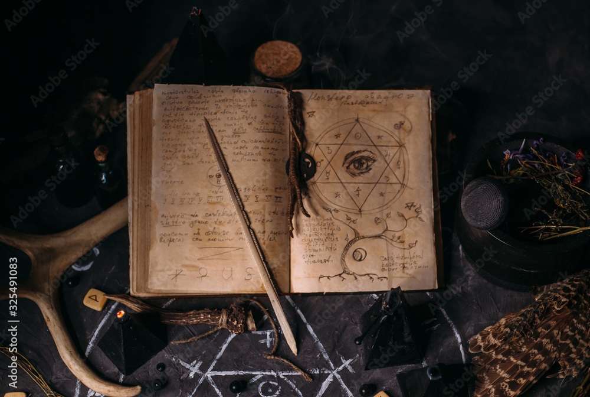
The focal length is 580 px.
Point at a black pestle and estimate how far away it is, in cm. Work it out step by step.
Pixel: (484, 203)
Edges: (482, 176), (487, 230)
Span in pixels = sqrt((487 - 482)^2 + (230 - 176)^2) = 54 px
Real span ≈ 4.6 cm
Depth = focal length * real span / span in pixels = 580 * 4.6 / 54 = 49.4 cm
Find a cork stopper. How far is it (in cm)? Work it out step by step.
Pixel: (277, 59)
Edges: (253, 61), (301, 57)
Span in pixels = sqrt((301 - 253)^2 + (61 - 57)^2) = 48 px
Real span ≈ 5.0 cm
Depth = focal length * real span / span in pixels = 580 * 5.0 / 48 = 60.4 cm
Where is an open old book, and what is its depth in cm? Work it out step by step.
Pixel: (255, 146)
Edges: (130, 186), (432, 196)
Span in pixels = sqrt((432 - 130)^2 + (196 - 186)^2) = 302 px
Real span ≈ 29.4 cm
Depth = focal length * real span / span in pixels = 580 * 29.4 / 302 = 56.5 cm
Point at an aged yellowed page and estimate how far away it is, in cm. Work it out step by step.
Pixel: (203, 191)
Edges: (212, 292), (224, 87)
Span in pixels = sqrt((224 - 212)^2 + (292 - 87)^2) = 205 px
Real span ≈ 20.0 cm
Depth = focal length * real span / span in pixels = 580 * 20.0 / 205 = 56.6 cm
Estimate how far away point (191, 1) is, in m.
0.683
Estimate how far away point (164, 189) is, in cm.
56.0
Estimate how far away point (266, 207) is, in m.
0.557
